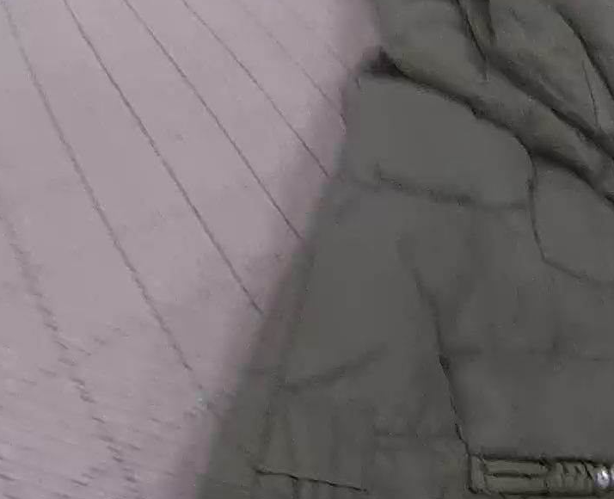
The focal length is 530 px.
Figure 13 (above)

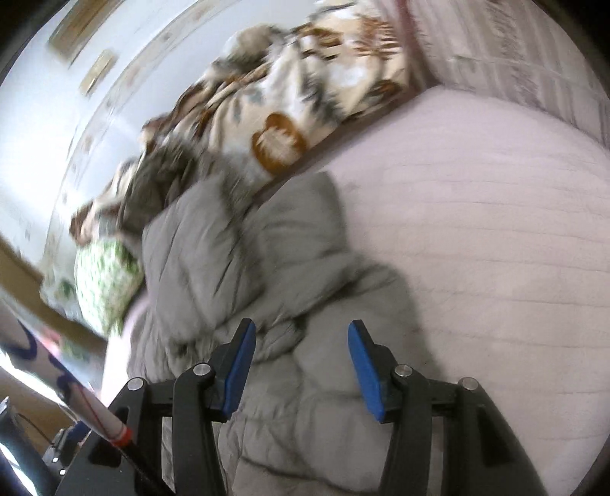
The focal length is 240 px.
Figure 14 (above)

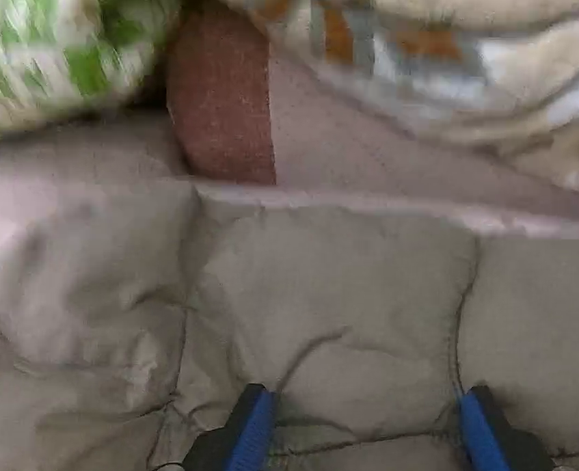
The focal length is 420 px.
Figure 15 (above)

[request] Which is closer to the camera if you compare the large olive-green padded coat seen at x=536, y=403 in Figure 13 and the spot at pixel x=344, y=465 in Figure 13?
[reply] The spot at pixel x=344, y=465 in Figure 13 is closest.
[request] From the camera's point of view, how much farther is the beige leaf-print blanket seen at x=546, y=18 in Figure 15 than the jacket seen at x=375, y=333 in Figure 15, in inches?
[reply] Roughly 3.0 inches farther from the camera.
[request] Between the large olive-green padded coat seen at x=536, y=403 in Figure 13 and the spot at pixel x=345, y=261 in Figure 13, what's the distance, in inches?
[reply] I get 3.3 inches.
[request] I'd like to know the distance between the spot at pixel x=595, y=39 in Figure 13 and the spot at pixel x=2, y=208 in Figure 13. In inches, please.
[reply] I'd say 13.0 inches.
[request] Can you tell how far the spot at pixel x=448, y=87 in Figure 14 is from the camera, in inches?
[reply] It's 13.3 inches away.
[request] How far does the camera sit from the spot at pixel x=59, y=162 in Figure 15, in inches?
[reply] The camera is 12.3 inches from the spot at pixel x=59, y=162 in Figure 15.
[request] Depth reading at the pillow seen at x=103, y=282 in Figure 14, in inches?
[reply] That's 18.8 inches.
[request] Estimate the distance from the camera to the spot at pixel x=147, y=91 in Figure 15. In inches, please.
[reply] It's 13.7 inches away.
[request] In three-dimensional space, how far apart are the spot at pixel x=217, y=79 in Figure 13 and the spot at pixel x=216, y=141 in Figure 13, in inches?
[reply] Looks like 1.9 inches.
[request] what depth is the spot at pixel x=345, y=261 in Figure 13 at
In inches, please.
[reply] 6.9 inches, roughly.
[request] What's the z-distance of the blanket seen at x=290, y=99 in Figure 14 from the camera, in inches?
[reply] Around 14.2 inches.
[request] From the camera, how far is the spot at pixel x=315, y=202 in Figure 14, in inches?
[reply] 10.1 inches from the camera.
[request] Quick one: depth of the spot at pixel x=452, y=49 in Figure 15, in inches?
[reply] About 8.1 inches.
